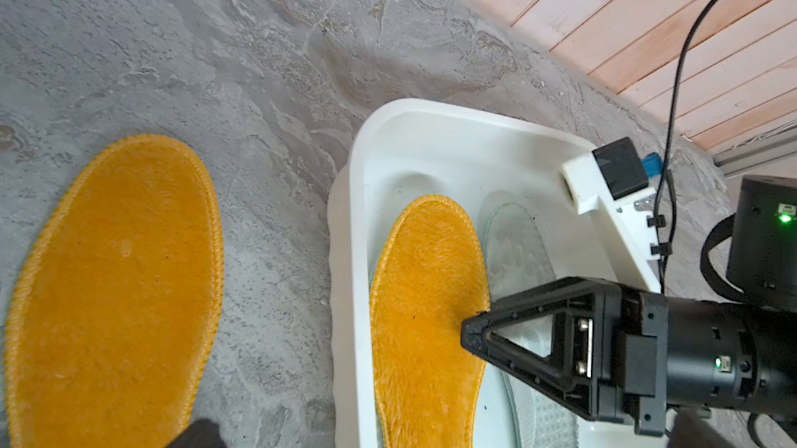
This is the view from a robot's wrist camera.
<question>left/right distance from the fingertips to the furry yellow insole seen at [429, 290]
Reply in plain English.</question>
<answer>Roughly 1.1 cm to the left for the furry yellow insole seen at [429, 290].</answer>
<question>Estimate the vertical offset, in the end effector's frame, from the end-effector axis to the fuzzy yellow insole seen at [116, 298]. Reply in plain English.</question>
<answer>In the gripper's frame, the vertical correction needed to align with the fuzzy yellow insole seen at [116, 298] is 4.6 cm down.</answer>
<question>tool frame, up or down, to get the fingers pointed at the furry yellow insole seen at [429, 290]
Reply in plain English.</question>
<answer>To aim directly at the furry yellow insole seen at [429, 290], the end effector must shift, in its own frame, down.</answer>
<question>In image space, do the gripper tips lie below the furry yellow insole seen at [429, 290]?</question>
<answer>Yes.</answer>
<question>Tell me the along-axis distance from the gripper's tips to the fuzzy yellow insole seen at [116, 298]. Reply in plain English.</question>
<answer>Something like 9.4 cm.</answer>
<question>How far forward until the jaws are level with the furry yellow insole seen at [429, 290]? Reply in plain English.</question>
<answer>15.5 cm more.</answer>
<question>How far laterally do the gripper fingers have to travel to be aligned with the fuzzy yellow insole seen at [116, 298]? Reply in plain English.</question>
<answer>Probably 14.9 cm to the left.</answer>
